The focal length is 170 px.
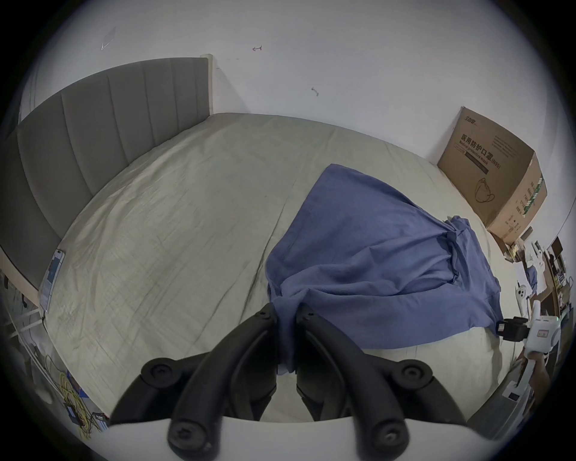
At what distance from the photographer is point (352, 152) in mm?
536

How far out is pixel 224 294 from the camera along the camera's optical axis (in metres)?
0.188

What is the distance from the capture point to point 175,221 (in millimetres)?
248

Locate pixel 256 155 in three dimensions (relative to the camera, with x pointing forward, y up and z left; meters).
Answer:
(0.419, 0.200, 0.083)

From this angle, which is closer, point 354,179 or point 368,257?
point 368,257

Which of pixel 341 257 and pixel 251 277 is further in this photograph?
pixel 341 257

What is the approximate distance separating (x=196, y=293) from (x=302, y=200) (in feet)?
0.770

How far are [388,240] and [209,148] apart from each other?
1.697ft

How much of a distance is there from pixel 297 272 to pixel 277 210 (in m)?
0.121

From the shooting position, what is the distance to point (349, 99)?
27.50 inches

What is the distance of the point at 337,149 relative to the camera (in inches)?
20.79

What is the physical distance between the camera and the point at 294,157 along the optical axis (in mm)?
438

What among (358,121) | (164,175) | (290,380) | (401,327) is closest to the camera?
(290,380)

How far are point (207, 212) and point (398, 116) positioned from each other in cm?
108.5

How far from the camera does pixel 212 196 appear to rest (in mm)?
296

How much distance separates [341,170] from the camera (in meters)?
0.406

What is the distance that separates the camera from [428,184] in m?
0.516

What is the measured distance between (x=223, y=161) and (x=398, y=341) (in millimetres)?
495

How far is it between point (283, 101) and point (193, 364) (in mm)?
1048

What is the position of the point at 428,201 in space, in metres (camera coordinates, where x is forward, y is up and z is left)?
(0.416, 0.094, -0.443)

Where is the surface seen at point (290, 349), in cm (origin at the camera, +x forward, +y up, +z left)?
(8.8, -7.2, -0.2)

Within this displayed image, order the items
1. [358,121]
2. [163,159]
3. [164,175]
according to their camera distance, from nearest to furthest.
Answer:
1. [164,175]
2. [163,159]
3. [358,121]
